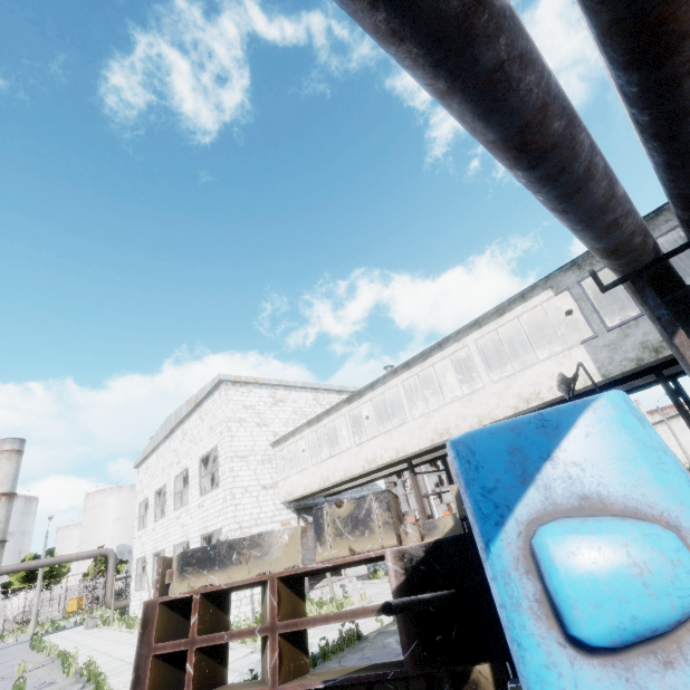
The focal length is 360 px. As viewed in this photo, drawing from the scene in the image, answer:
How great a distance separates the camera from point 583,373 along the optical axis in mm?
8836

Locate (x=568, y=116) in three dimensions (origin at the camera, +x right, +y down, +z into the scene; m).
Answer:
(1.61, -1.64, 2.57)

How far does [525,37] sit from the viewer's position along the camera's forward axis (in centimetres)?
211

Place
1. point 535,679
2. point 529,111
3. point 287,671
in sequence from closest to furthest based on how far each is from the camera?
1. point 529,111
2. point 535,679
3. point 287,671

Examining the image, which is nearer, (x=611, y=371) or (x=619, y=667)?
(x=619, y=667)

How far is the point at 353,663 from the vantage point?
25.9ft

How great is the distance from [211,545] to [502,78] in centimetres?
770

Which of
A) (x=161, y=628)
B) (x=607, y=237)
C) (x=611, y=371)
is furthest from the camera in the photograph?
(x=611, y=371)

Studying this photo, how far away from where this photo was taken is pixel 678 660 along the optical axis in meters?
2.35

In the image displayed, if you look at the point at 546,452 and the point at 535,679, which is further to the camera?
the point at 546,452

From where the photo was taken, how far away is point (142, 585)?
90.3 ft

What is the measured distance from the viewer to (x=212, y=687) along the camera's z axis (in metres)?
5.65

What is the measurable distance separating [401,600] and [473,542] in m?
1.87

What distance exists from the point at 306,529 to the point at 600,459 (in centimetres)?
508

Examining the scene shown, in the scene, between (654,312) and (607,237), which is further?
(654,312)

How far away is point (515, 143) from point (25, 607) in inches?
2426

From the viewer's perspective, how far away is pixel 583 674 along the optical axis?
2.48 meters

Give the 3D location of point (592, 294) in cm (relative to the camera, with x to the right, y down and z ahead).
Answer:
(814, -165, 1171)

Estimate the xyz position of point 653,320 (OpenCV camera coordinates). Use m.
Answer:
(4.49, -0.34, 5.17)

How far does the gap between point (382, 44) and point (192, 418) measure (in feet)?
77.1

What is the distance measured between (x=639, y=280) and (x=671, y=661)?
4017mm

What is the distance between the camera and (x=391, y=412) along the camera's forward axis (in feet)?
59.3

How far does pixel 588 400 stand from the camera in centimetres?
338
